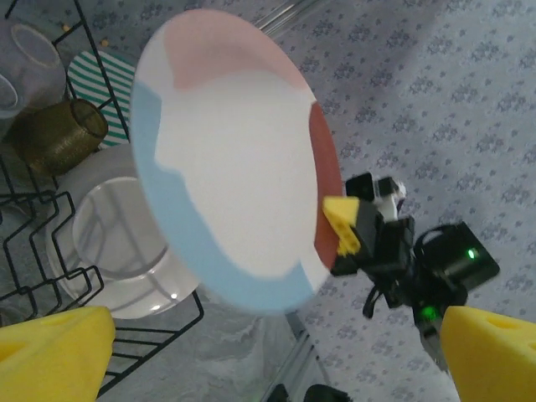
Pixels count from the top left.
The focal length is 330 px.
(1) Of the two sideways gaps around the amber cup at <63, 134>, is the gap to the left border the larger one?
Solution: no
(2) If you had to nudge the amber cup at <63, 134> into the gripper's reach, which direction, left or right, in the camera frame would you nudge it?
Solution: right
